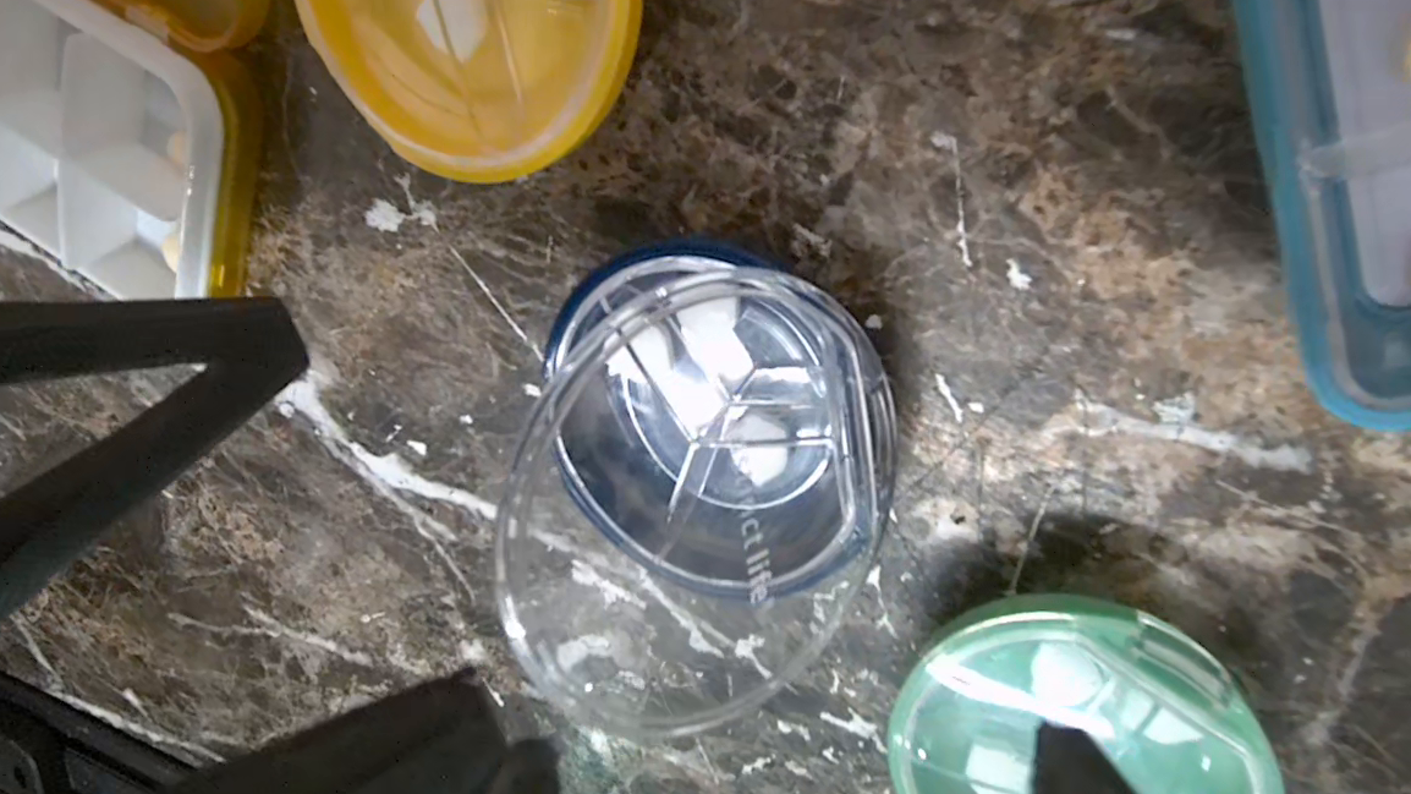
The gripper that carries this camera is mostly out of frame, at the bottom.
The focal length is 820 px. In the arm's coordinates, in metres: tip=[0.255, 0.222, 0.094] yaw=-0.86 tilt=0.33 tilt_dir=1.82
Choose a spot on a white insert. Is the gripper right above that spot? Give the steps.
White insert: pixel (62, 118)
Spot straight below the gripper: (923, 441)
Error right in the picture ≈ -0.197 m
Error up in the picture ≈ 0.056 m
Picture right, in the arm's axes = (cos(yaw), sin(yaw)) = (cos(-0.86), sin(-0.86)) = (0.652, -0.758)
Picture up, in the arm's axes = (-sin(yaw), cos(yaw)) = (0.758, 0.652)
Move = error right * picture right + error up * picture up = -0.197 * (0.652, -0.758) + 0.056 * (0.758, 0.652) = (-0.086, 0.186) m
Goal = tip + move = (0.255, 0.222) + (-0.086, 0.186) = (0.169, 0.408) m
Length of the move = sqrt((-0.086)^2 + 0.186^2) = 0.205 m
Lined up (within 0.02 m)? 0.205 >= 0.02, so no
